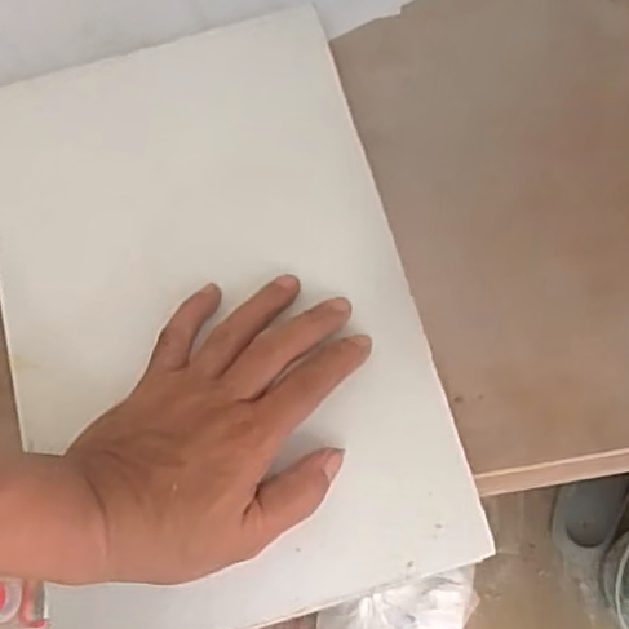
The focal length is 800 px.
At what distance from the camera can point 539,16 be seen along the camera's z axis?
495mm

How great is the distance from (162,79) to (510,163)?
0.21 metres

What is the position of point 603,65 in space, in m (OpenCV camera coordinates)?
(0.175, -0.151, 0.477)

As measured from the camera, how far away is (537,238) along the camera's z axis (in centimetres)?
43.9

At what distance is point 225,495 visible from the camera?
363mm

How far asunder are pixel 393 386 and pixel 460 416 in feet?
0.14

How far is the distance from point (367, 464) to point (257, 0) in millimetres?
296

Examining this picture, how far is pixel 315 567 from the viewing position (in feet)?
1.24

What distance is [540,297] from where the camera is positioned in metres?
0.43

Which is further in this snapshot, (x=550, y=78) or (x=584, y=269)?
(x=550, y=78)

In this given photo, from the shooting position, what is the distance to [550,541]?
1096 mm

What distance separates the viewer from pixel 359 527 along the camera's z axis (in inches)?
15.04

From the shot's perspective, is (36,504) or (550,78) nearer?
(36,504)

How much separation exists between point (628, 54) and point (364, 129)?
0.546ft

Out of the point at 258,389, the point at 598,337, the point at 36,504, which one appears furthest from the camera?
the point at 598,337

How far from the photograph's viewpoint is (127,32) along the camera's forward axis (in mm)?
514

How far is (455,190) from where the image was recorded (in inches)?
17.91

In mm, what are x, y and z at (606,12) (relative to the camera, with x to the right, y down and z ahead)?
(183, -189, 493)

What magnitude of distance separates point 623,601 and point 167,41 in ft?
2.73

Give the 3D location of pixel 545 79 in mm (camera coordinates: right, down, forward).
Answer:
(139, -141, 476)

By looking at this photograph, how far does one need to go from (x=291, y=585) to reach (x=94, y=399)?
0.463ft

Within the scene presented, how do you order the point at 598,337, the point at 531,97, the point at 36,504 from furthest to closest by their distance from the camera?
the point at 531,97 → the point at 598,337 → the point at 36,504
